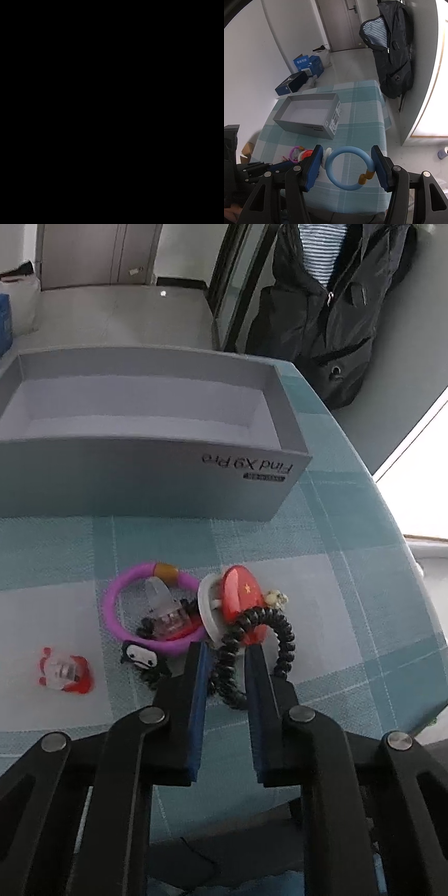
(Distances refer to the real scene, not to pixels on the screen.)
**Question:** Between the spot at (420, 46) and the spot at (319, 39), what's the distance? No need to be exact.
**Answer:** My estimate is 88 inches.

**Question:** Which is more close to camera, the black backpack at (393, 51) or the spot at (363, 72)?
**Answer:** The closer one is the black backpack at (393, 51).

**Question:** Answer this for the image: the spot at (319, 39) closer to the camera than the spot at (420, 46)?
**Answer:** no

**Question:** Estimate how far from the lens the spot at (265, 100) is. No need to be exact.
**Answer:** It's about 38 inches away.

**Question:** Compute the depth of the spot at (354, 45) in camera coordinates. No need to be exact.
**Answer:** Depth: 81 inches.

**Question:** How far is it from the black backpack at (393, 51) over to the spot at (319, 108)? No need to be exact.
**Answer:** Just about 14 inches.

